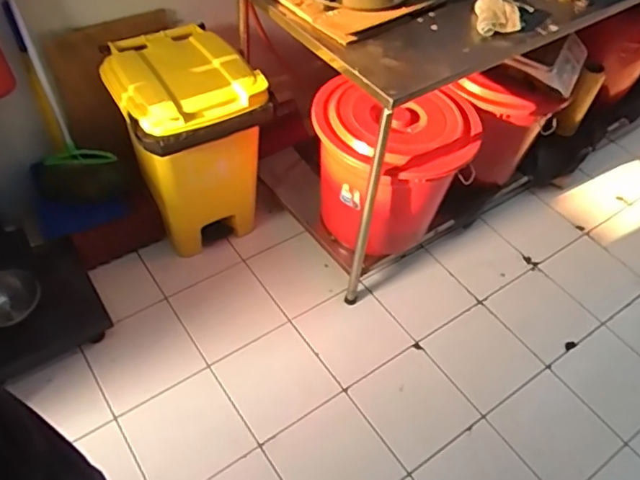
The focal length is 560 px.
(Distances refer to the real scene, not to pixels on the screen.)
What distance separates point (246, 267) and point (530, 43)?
42.60 inches

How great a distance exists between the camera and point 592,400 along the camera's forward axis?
5.701ft

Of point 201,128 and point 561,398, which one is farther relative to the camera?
point 561,398

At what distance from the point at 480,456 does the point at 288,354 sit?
0.629m

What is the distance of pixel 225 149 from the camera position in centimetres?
161.2

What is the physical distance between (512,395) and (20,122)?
5.341ft

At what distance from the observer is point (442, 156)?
5.125 ft

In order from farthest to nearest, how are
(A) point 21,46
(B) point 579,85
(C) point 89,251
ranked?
(B) point 579,85 > (C) point 89,251 > (A) point 21,46

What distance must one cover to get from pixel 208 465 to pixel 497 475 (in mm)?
796

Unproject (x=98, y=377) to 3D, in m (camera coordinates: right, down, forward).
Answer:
(-0.639, 0.396, 1.627)

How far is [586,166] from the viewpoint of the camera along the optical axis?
231.8 centimetres

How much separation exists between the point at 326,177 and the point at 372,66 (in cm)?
48.3

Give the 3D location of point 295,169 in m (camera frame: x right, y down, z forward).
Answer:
(-0.086, -0.254, 2.017)

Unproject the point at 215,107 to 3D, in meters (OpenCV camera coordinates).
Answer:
(-0.282, -0.358, 1.527)

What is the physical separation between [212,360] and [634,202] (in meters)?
1.752

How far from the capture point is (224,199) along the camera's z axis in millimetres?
1766

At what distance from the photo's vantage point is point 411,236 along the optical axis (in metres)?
1.805

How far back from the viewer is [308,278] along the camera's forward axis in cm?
191.9

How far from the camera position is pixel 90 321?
5.387ft

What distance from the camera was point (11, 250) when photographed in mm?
1531

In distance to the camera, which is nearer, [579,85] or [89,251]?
[89,251]

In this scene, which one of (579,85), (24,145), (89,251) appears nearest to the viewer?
(24,145)

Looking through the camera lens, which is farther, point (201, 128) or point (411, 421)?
point (411, 421)
